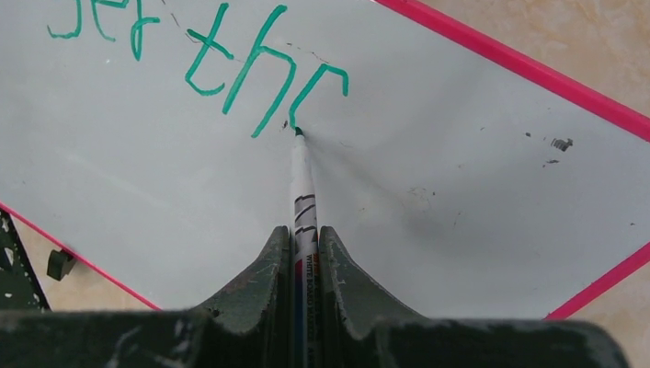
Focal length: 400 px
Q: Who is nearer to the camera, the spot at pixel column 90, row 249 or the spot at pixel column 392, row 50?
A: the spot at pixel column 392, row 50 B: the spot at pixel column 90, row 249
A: A
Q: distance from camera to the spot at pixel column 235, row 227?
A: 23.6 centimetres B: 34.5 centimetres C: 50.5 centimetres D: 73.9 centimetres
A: A
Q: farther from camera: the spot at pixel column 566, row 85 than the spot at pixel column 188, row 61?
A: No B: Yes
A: A
